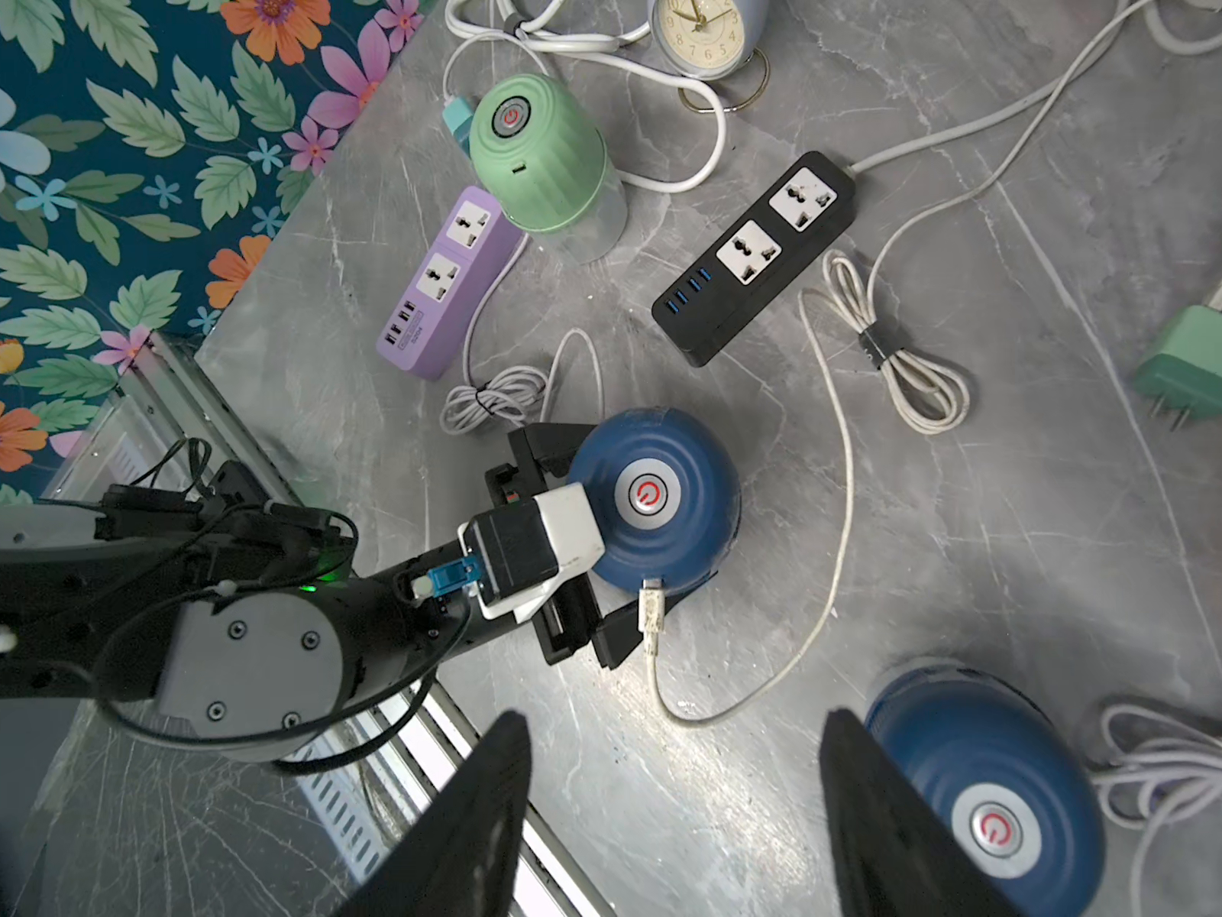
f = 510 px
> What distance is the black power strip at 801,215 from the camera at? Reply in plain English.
The black power strip at 801,215 appears at a camera distance of 0.354 m.
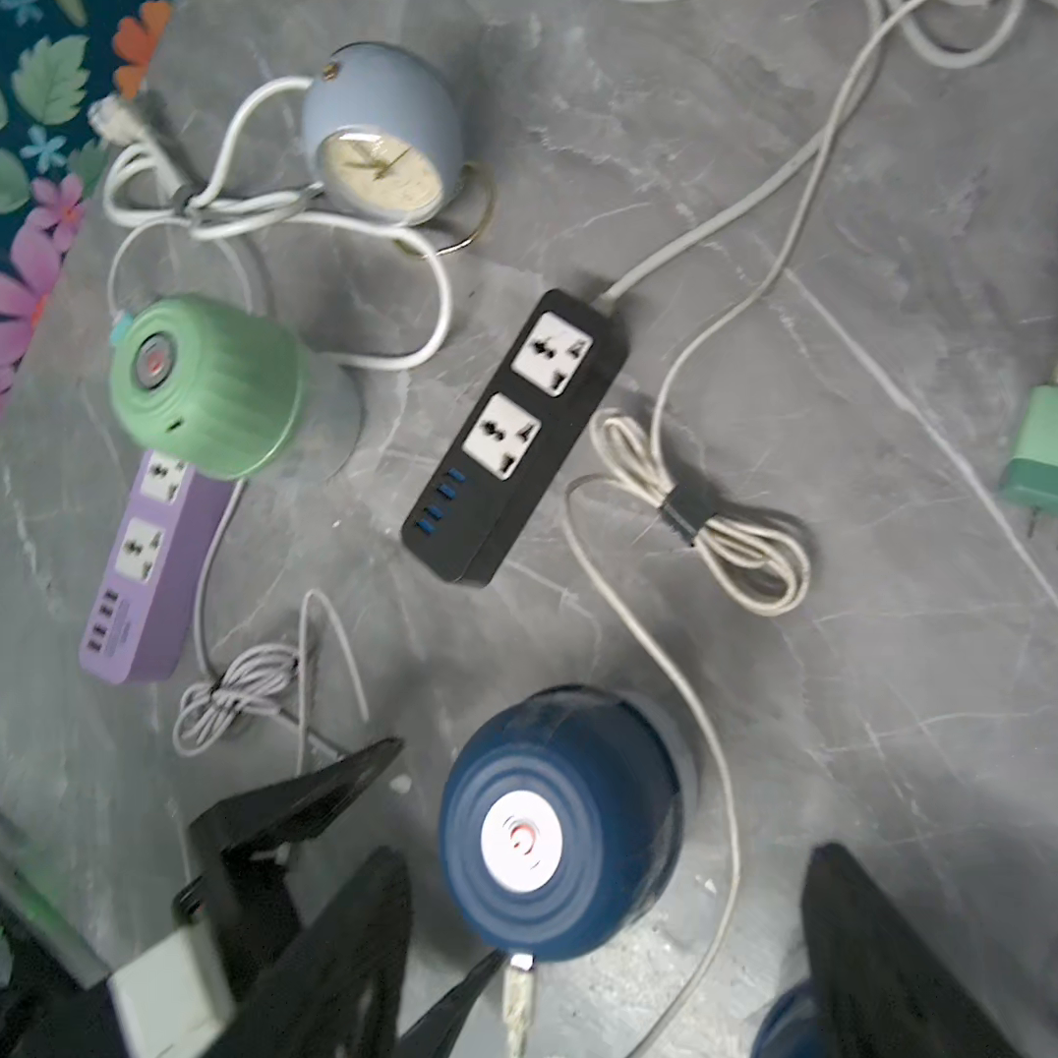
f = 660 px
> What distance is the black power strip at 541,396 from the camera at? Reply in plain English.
The black power strip at 541,396 appears at a camera distance of 0.355 m.
